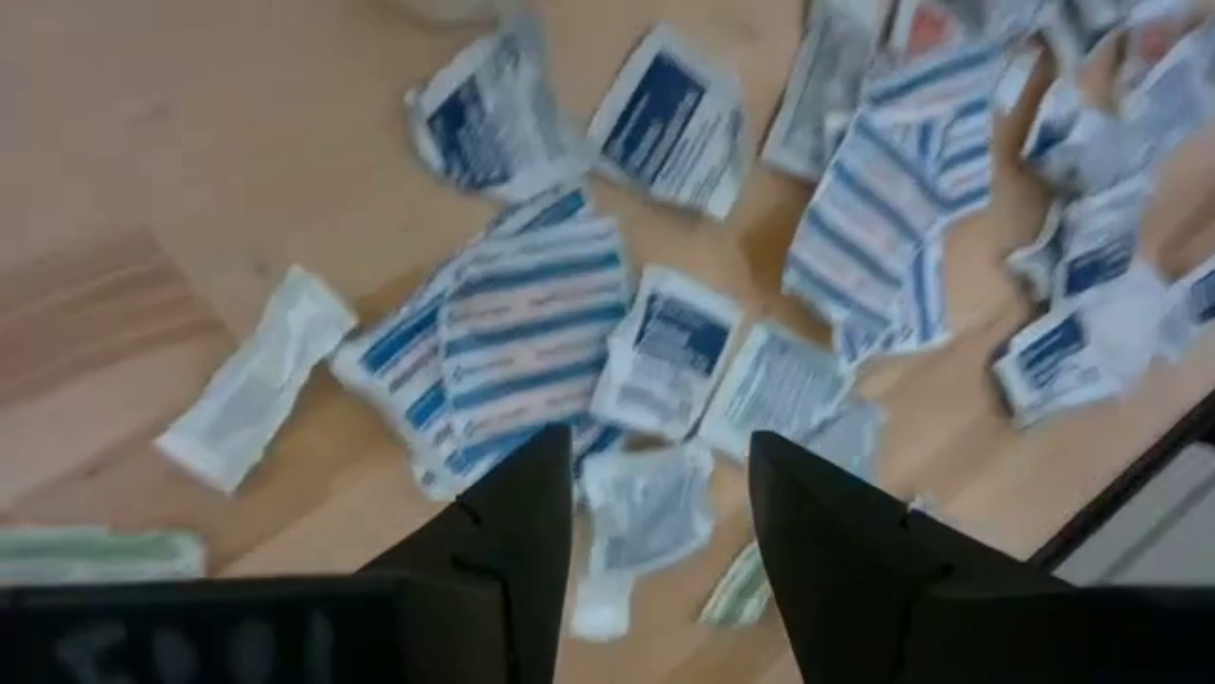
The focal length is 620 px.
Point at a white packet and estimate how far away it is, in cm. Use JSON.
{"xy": [221, 434], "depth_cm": 15.8}
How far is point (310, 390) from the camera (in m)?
0.165
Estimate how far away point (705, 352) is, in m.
0.204
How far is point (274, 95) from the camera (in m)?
0.148
